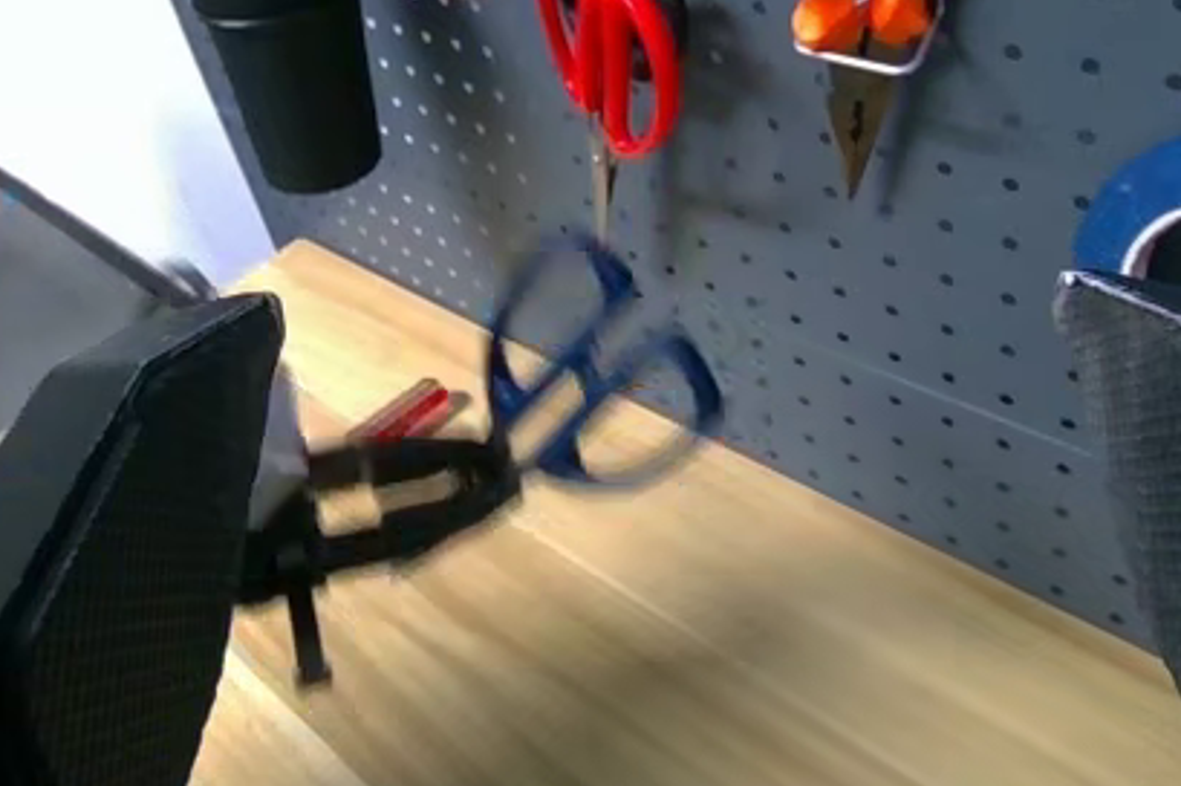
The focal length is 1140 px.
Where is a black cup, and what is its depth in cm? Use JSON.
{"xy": [287, 33], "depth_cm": 50.5}
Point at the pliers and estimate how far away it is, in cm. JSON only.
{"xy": [838, 27], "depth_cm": 34.3}
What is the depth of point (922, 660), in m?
0.473
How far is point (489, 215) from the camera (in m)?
0.626
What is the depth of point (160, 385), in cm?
7.8
